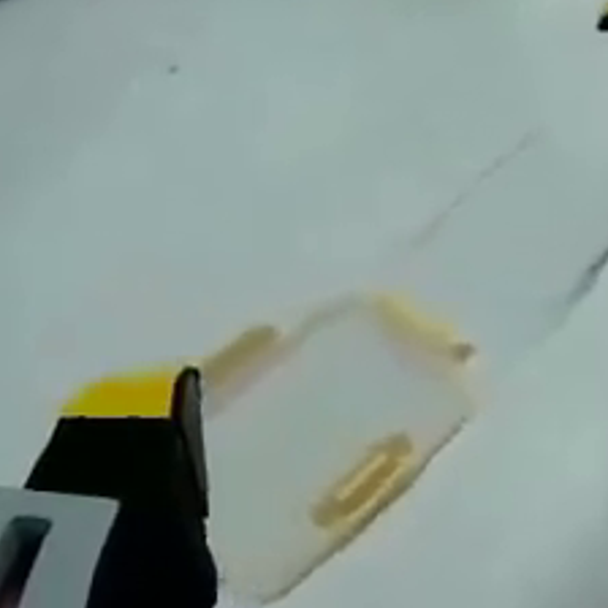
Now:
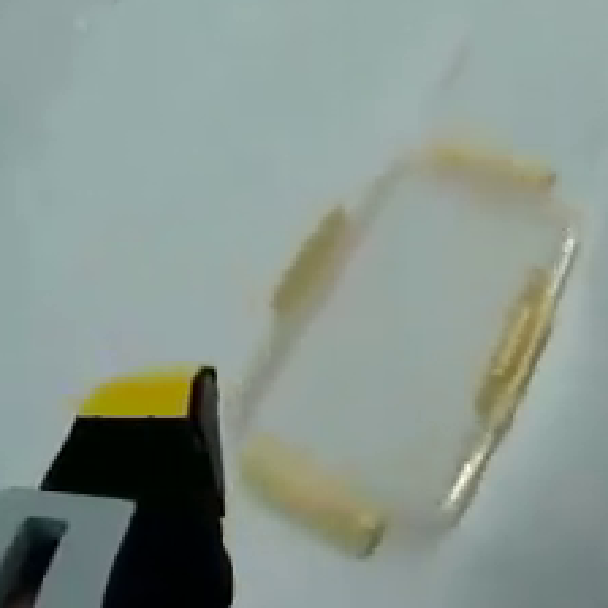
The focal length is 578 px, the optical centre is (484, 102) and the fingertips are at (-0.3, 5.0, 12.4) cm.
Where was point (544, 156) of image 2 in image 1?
[469, 330]
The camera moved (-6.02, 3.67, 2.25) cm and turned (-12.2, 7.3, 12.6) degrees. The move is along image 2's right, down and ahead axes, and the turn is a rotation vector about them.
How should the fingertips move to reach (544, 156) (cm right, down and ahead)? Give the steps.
In image 1: (469, 330)
Lens distortion: significant, but it mostly cancels in the depth
Corrected for the turn = (469, 330) rotated by (12.2, -7.3, -12.6) degrees = (433, 204)
Parallax in x = 433 - 544 = -111 px
Pixels from centre = 433 - 484 = -51 px
Depth = (focal length * move right - pixels from centre * move ahead) / parallax = (578 * (-6.02) - (-51) * 2.25) / (-111) = (-3479.56 - (-114.75)) / (-111) = -3364.81 / (-111) = 30.3 cm
Right of the camera = (x - centre x) * depth / focal length = (544 - 484) * 30.3 / 578 = 3.1 cm
Down from the camera = (y - centre y) * depth / focal length = (156 - 102) * 30.3 / 578 = 2.8 cm
Offset = (right, down, depth) - fingertips = (3.1, 2.8, 30.3) - (-0.3, 5.0, 12.4) = (3.4, -2.2, 17.9) cm
If I closed now, would that point be between the fingertips? no
